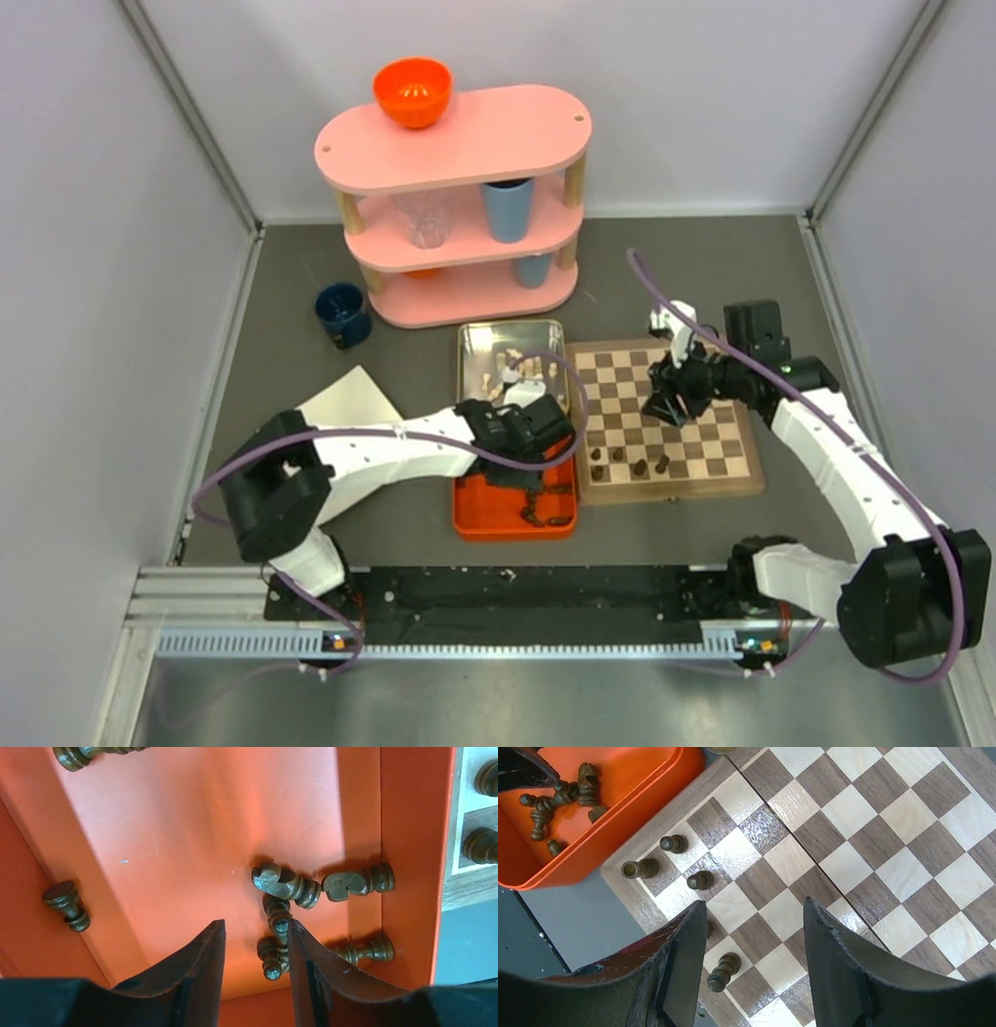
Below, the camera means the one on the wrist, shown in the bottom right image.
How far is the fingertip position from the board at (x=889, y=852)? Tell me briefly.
The board at (x=889, y=852) sits 13.8 cm from the gripper's fingertips.
